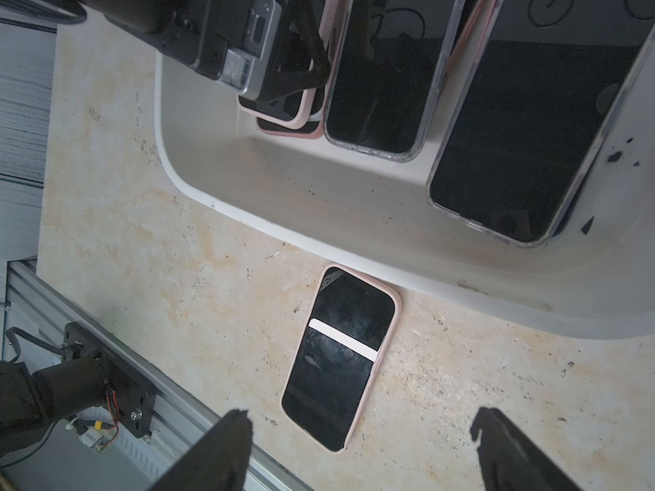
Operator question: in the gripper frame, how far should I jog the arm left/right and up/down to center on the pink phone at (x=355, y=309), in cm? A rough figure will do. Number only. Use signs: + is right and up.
[-1, -7]
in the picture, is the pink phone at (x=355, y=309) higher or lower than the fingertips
higher
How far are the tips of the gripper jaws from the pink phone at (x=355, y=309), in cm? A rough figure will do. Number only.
15
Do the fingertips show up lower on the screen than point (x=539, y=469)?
no
